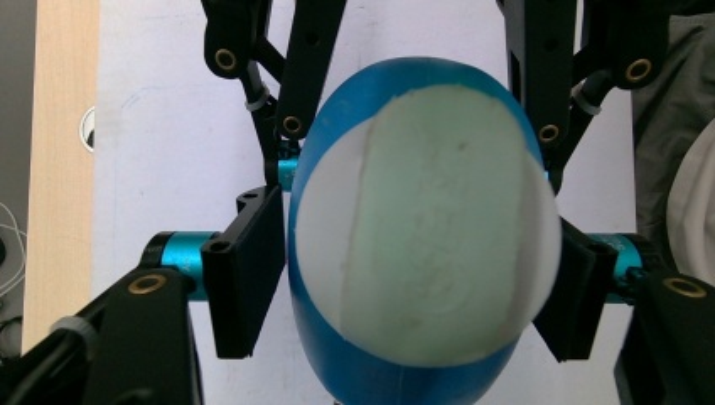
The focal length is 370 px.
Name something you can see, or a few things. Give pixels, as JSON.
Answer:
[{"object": "cap", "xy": [422, 253]}]

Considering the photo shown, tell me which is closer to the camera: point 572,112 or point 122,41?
point 572,112

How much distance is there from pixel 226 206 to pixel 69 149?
19.7cm

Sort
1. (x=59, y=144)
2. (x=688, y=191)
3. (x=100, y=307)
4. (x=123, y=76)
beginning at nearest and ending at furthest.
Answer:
(x=100, y=307)
(x=688, y=191)
(x=123, y=76)
(x=59, y=144)

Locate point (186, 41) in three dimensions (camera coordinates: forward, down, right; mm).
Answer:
(357, -158, -168)

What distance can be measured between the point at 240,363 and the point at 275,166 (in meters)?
0.284

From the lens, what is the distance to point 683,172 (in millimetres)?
330

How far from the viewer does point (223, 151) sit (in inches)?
13.68

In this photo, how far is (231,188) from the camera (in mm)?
345

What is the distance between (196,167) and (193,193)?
0.080 feet

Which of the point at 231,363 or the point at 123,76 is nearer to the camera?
the point at 231,363

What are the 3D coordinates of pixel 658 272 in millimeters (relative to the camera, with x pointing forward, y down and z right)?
(68, 13, 56)

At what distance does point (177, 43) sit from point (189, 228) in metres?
0.183

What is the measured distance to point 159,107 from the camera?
35.6 centimetres

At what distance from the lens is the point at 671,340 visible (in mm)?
55

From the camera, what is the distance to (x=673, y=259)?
33.8 centimetres

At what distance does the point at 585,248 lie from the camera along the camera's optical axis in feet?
0.241

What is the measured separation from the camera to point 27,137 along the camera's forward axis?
1101 mm
